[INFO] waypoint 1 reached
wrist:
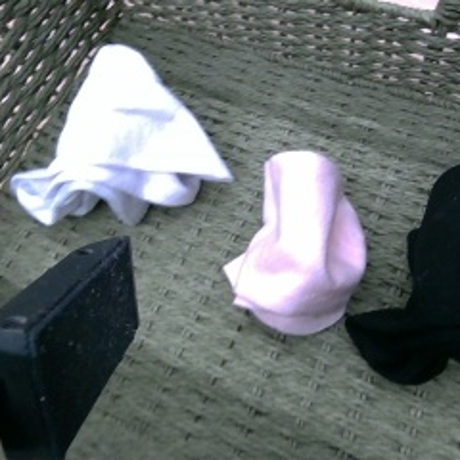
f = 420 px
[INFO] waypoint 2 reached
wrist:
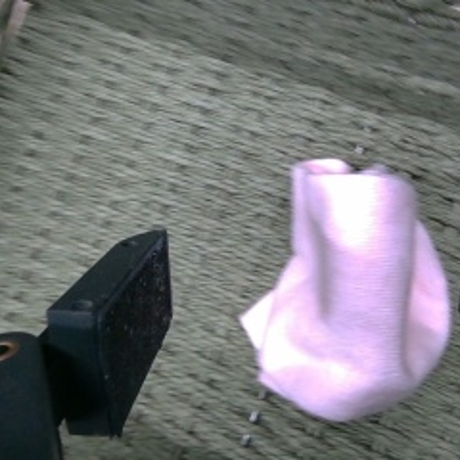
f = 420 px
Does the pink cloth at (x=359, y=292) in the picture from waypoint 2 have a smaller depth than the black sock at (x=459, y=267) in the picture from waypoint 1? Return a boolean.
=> True
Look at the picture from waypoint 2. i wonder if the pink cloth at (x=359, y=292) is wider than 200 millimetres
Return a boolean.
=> False
